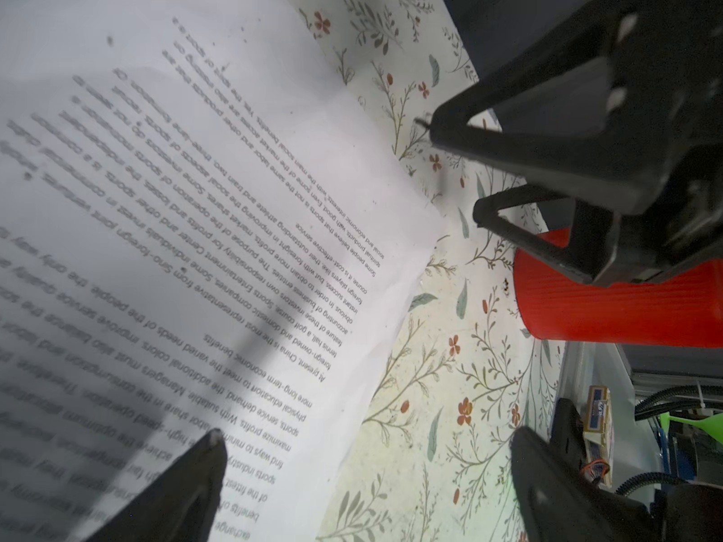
From this vantage point, how far off is the point at (580, 51)? Tell me briefly.
Answer:
The camera is separated from the point at (580, 51) by 9.9 centimeters.
Between the point at (72, 327) and the point at (295, 220), how much farther out is the latter? Tell me briefly.
Answer:
The difference in camera distance, the point at (295, 220) minus the point at (72, 327), is 5.5 centimeters.
Find the difference in distance from the camera, the point at (710, 492) versus the point at (146, 107). Tell me briefly.
Answer:
The difference in camera distance, the point at (710, 492) minus the point at (146, 107), is 9.6 centimeters.
Check whether the point at (36, 17) lies at a greater depth than the point at (450, 30). Reply YES or NO.
Answer:
NO
